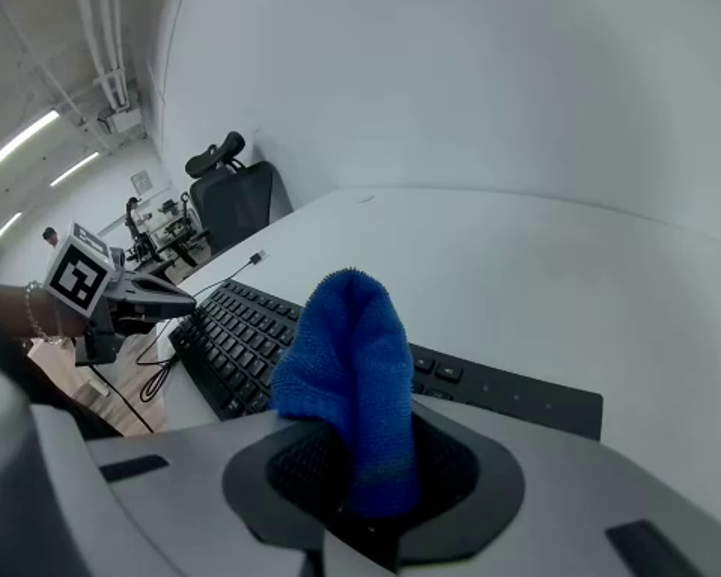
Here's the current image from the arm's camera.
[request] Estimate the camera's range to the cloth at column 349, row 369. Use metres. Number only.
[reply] 0.096
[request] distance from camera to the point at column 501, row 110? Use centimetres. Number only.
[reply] 28.2
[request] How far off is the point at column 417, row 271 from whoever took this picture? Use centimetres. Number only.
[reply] 25.8
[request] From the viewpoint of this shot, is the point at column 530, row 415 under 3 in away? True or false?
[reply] False.
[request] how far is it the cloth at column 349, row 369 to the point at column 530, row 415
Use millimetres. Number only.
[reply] 102
